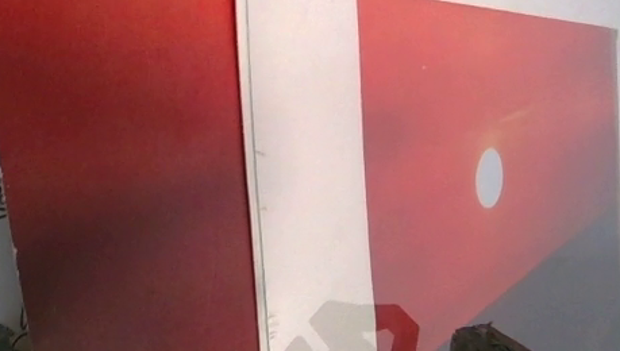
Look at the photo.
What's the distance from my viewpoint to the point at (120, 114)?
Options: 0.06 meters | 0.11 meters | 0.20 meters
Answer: 0.11 meters
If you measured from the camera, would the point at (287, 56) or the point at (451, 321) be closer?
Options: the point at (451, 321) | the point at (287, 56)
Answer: the point at (287, 56)
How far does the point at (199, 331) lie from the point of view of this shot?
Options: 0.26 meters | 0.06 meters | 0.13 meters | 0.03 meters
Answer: 0.13 meters
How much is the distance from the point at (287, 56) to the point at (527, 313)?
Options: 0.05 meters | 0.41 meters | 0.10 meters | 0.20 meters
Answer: 0.20 meters
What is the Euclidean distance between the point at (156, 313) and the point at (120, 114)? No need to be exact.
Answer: 0.04 meters.
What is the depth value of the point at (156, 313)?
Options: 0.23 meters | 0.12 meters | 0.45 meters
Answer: 0.12 meters
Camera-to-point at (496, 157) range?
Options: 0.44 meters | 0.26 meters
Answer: 0.26 meters
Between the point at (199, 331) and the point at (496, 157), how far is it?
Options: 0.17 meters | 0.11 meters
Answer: 0.17 meters
